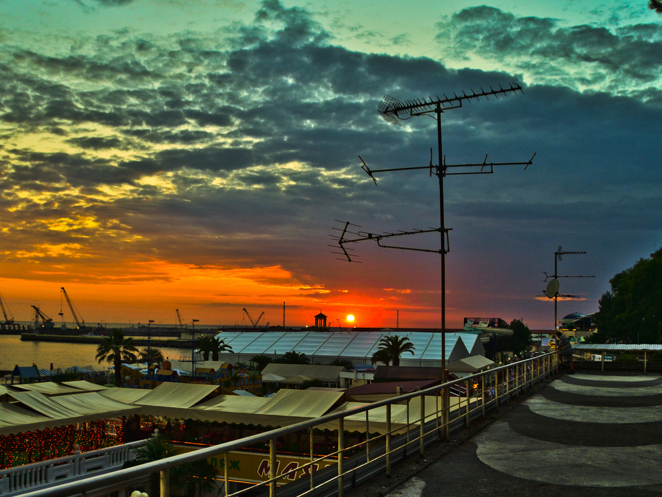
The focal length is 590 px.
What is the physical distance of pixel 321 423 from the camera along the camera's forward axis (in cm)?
606

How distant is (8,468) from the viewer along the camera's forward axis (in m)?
16.9

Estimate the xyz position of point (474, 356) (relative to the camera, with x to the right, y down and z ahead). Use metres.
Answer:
(11.80, 9.01, 49.06)

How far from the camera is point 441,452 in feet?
31.6

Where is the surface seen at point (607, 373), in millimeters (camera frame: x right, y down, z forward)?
(12418, 5670, 27087)

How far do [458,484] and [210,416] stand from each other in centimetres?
1566

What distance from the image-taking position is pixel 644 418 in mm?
13535

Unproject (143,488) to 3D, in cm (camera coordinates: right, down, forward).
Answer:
(-677, 865, 2040)

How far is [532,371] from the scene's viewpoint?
20498 millimetres

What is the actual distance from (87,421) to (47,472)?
8.24ft

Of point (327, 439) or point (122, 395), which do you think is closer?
point (327, 439)

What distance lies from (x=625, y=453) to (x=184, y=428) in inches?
811

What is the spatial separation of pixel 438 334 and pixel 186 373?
30.5 meters

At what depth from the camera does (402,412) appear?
19.2 meters

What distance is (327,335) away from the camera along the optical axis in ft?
231

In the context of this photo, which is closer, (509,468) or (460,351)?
(509,468)

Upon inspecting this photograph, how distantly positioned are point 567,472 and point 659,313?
74534 millimetres

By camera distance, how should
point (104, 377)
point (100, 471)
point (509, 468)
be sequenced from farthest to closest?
point (104, 377) > point (100, 471) > point (509, 468)

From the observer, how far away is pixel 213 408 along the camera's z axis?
22.1 metres

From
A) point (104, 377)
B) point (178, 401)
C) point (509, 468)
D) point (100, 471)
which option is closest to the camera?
point (509, 468)

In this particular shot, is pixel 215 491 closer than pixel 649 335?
Yes

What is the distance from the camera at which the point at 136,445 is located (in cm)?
2200

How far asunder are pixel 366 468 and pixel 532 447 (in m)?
3.69
